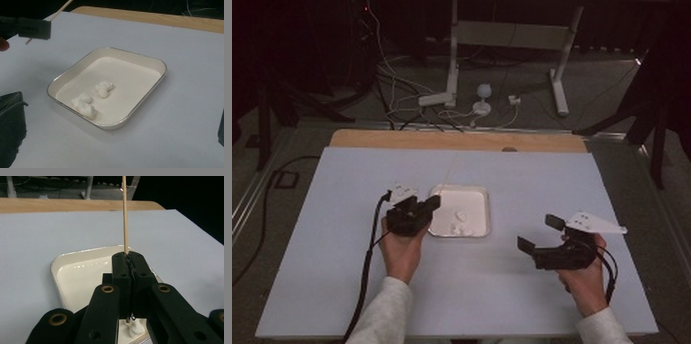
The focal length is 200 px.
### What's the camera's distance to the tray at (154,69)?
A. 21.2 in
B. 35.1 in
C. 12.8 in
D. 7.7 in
C

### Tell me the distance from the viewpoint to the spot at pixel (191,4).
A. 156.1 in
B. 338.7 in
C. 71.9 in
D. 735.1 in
C

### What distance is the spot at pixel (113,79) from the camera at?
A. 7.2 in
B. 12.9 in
B

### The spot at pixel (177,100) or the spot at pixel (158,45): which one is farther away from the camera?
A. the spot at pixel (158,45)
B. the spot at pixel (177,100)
A

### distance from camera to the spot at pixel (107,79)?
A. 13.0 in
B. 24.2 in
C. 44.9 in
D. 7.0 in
A

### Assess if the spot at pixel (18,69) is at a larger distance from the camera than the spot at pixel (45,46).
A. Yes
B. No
B

